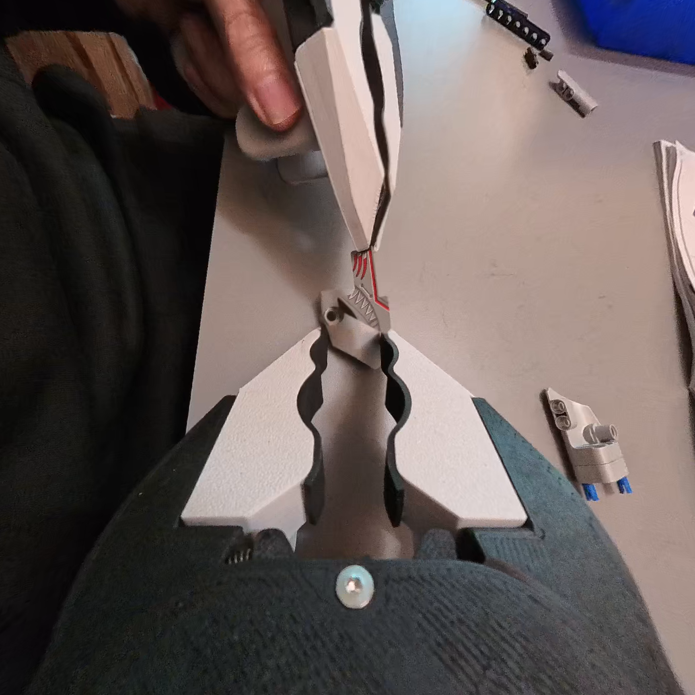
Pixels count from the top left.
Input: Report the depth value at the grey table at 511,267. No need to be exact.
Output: ~0.19 m
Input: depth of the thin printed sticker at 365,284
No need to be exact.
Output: ~0.13 m
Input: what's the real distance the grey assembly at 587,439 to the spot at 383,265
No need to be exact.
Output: ~0.14 m
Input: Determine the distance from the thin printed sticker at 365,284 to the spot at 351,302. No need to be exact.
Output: ~0.01 m
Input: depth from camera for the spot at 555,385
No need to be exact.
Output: ~0.17 m
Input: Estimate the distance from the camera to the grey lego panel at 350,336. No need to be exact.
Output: ~0.15 m
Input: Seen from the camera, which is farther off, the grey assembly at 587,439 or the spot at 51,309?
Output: the grey assembly at 587,439
